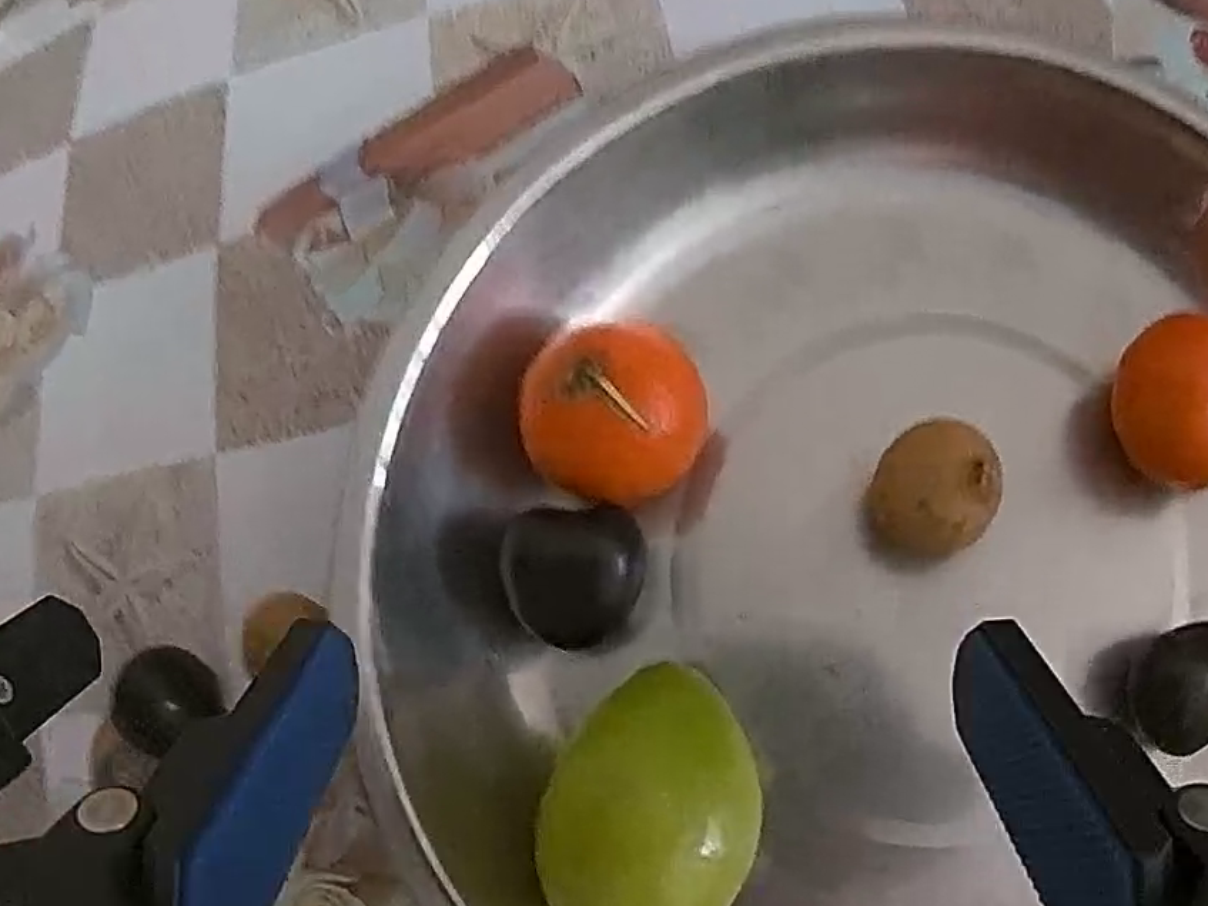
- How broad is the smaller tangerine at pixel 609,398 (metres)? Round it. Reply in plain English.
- The physical width of the smaller tangerine at pixel 609,398 comes out to 0.04 metres.
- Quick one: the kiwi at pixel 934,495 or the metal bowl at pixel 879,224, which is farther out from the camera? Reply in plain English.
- Between the metal bowl at pixel 879,224 and the kiwi at pixel 934,495, the more distant from the lens is the metal bowl.
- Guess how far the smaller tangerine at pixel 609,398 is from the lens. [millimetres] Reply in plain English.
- The smaller tangerine at pixel 609,398 lies at roughly 158 millimetres from the camera.
